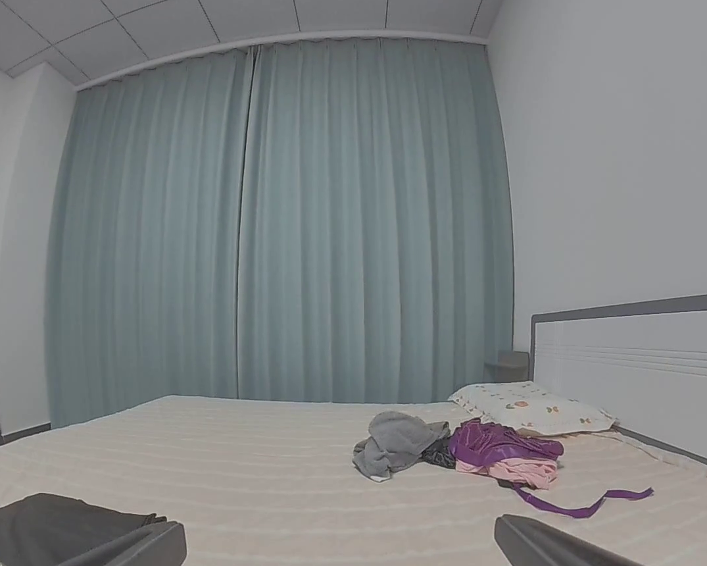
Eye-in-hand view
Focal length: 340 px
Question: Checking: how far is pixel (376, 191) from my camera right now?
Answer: 212.4 cm

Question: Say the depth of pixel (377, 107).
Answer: 222.3 cm

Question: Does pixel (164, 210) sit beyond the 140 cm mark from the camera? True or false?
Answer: True

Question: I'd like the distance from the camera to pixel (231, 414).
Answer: 130.6 cm

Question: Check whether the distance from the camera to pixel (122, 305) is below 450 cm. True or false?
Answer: True

